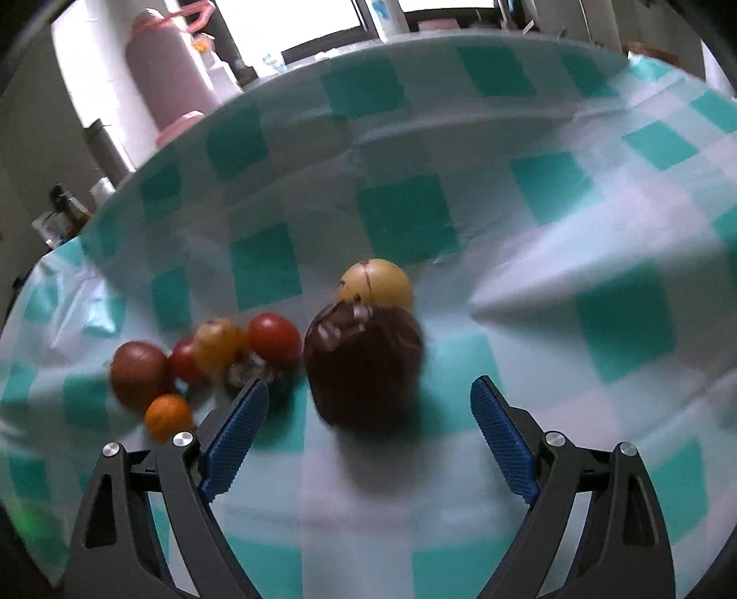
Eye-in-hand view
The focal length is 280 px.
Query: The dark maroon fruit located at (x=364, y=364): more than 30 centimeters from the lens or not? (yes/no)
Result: No
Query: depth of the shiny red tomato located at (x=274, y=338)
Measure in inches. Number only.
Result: 6.7
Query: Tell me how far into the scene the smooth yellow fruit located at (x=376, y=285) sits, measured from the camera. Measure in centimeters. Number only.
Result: 14.7
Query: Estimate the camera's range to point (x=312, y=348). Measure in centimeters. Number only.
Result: 11.3
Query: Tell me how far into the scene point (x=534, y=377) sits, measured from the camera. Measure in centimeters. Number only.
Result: 13.1
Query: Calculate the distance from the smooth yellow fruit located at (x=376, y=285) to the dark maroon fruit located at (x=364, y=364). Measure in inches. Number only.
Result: 2.0
